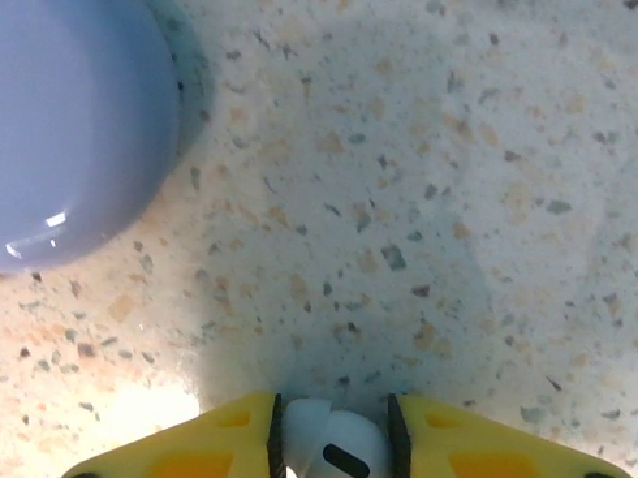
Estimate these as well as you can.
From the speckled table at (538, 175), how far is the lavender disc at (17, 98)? 7.6 centimeters
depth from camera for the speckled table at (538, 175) 8.2 centimeters
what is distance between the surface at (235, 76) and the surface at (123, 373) 5.8 centimeters
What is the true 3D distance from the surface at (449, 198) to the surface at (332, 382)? 3.9 centimeters
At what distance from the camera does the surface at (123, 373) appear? 9.5 centimeters
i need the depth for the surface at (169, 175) 8.5 centimeters
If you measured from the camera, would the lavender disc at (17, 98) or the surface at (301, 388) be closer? the lavender disc at (17, 98)
